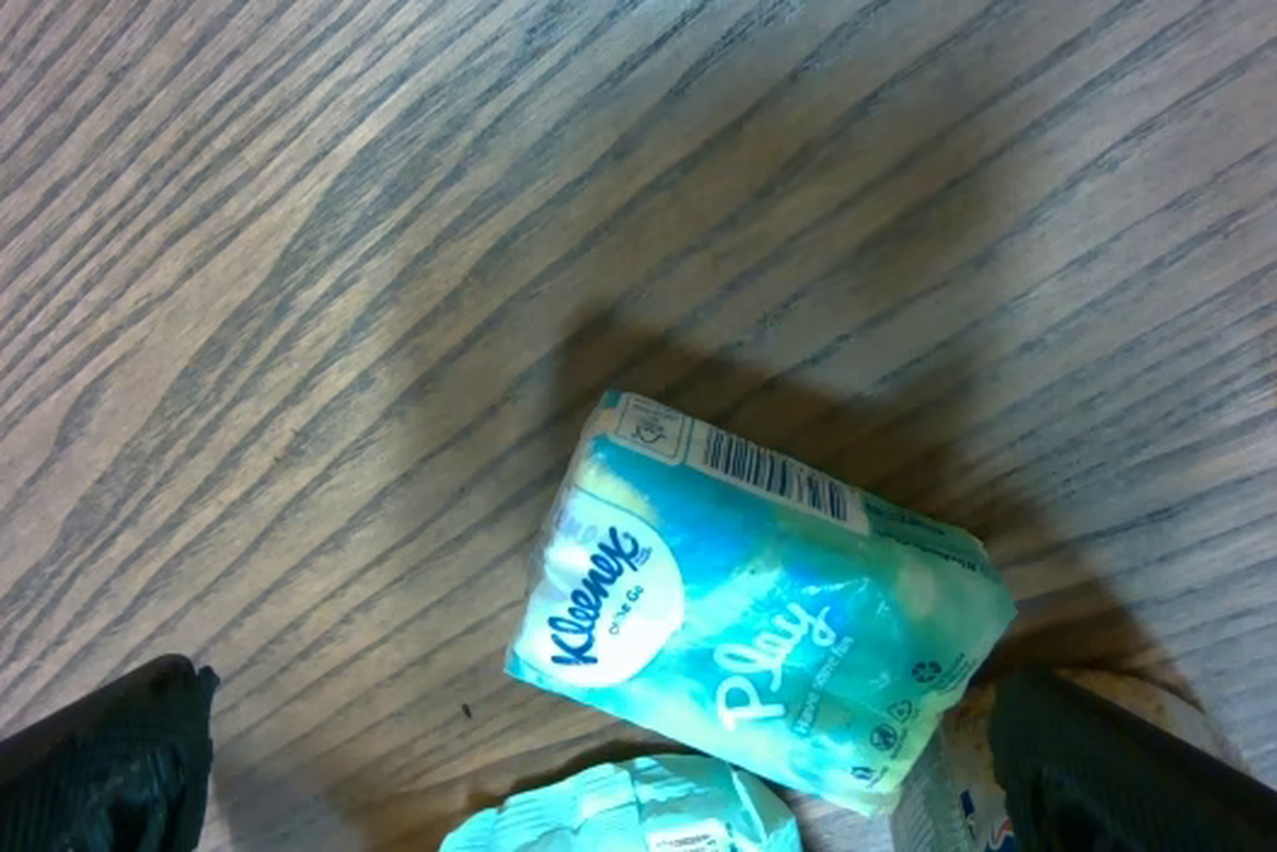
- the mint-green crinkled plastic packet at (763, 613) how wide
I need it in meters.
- Close to 0.074 meters.
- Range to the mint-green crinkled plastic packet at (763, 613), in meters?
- 0.127 meters from the camera.
